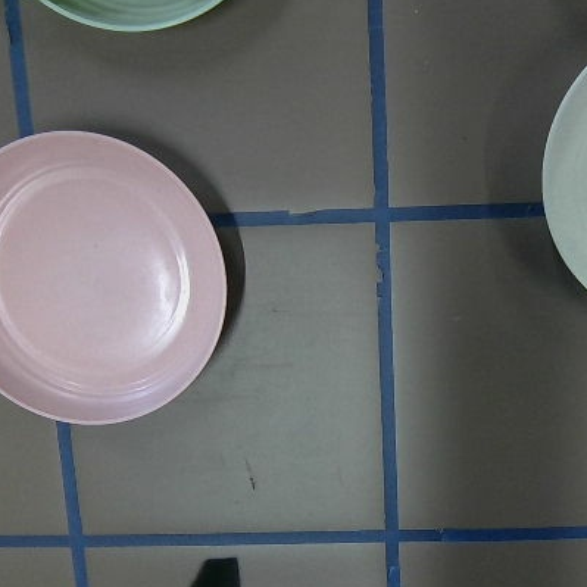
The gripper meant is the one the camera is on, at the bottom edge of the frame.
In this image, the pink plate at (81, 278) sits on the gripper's left.
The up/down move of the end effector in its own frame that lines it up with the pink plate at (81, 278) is 5.5 centimeters up.
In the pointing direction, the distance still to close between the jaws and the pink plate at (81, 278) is 33.9 centimeters.
